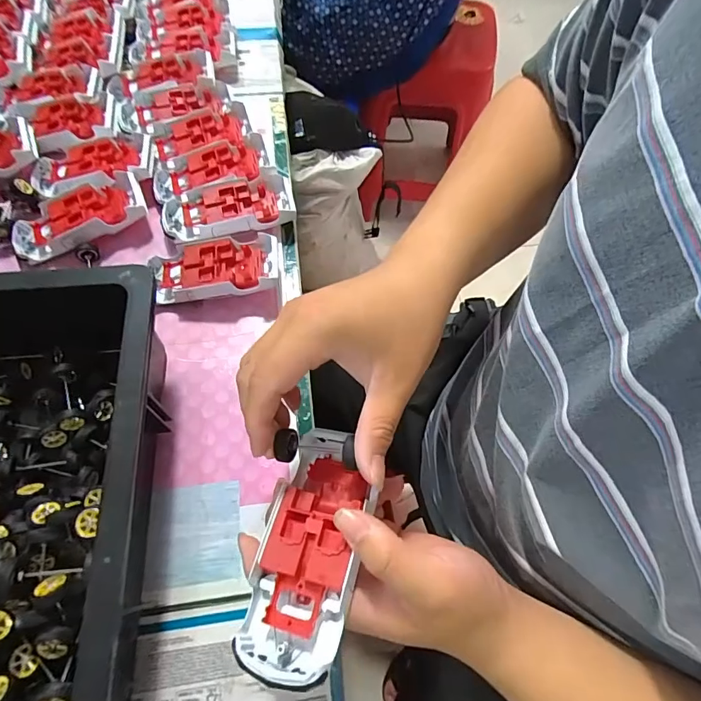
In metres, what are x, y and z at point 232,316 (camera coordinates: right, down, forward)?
(-0.112, -0.032, 0.407)

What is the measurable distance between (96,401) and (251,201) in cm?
24.1

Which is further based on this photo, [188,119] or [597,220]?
[188,119]

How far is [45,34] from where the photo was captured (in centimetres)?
53.4

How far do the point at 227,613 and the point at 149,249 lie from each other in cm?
33.5

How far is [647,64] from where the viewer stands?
0.658 ft

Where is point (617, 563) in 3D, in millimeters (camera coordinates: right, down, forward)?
(154, 123, 248)

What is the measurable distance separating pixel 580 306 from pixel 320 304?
0.462ft

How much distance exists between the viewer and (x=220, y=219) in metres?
0.416

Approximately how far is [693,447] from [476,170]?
0.222 meters

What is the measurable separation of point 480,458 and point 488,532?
0.056m

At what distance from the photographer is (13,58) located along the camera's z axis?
19.35 inches

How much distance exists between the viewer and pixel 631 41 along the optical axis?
0.226 meters

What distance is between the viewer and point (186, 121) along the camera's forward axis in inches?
18.35

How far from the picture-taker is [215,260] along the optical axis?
0.395 meters

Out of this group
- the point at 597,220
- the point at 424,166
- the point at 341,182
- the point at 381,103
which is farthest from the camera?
the point at 424,166

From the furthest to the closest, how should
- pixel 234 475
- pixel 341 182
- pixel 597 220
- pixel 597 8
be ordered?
1. pixel 341 182
2. pixel 234 475
3. pixel 597 8
4. pixel 597 220

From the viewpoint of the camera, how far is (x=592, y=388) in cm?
22.7

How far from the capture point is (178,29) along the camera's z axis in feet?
1.739

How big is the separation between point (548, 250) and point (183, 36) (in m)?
0.529

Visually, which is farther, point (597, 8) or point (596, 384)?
point (597, 8)

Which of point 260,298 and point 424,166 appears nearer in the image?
point 260,298

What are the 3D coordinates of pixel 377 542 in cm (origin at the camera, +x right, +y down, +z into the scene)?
(1.4, 9.6, 21.6)
